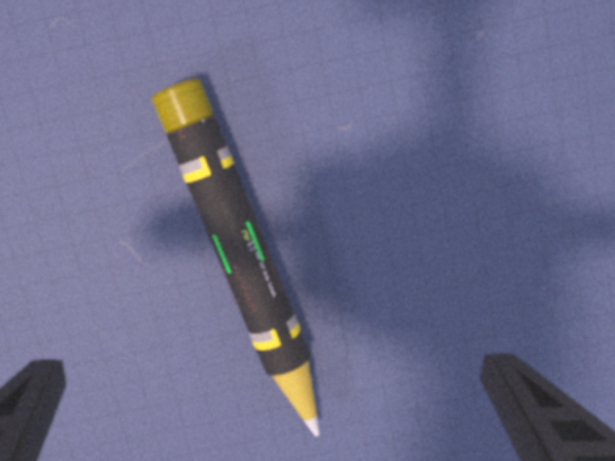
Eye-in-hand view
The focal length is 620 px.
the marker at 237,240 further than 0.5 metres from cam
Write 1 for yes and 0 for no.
0

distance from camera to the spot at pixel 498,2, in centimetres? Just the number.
21.2

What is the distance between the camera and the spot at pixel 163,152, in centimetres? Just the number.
21.3

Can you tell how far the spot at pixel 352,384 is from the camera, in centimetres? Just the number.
23.6

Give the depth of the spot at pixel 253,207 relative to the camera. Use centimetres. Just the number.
21.9

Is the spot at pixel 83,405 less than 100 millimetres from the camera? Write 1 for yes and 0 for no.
0

